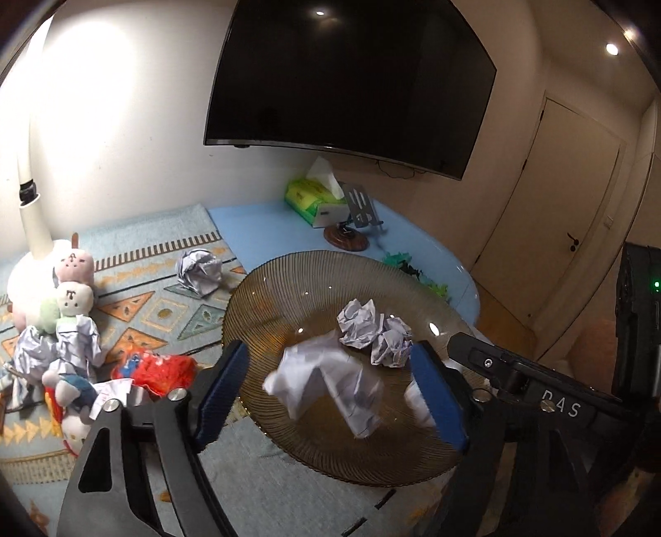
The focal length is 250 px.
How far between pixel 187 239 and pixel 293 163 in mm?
293

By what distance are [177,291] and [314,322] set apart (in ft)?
0.590

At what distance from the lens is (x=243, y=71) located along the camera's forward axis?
0.253 metres

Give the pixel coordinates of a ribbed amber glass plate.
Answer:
(265, 298)

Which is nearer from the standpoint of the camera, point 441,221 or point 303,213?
point 303,213

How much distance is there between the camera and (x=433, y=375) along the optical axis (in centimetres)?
8.7

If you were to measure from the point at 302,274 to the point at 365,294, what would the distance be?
0.088 meters

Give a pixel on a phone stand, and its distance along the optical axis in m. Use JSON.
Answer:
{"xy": [355, 219], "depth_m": 0.445}

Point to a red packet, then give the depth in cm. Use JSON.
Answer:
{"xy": [159, 370], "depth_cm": 17.8}

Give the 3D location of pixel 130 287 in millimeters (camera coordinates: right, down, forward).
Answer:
(-259, 15, 261)

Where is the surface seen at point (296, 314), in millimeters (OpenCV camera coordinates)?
(-35, 44, 289)

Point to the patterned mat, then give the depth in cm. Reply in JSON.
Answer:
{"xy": [165, 306], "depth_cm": 26.0}

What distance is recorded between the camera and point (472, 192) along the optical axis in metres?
1.232

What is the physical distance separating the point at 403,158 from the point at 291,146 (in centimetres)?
33.3

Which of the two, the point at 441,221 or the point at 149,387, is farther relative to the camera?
the point at 441,221

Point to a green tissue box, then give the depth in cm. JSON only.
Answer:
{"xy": [316, 198], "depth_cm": 49.3}

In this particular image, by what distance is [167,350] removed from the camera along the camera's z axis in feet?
0.719

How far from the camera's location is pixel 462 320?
278mm

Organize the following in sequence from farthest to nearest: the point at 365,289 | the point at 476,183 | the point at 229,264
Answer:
1. the point at 476,183
2. the point at 229,264
3. the point at 365,289

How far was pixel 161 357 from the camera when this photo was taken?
0.618 ft

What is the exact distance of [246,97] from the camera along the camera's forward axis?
0.927 ft

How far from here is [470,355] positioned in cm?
13.3
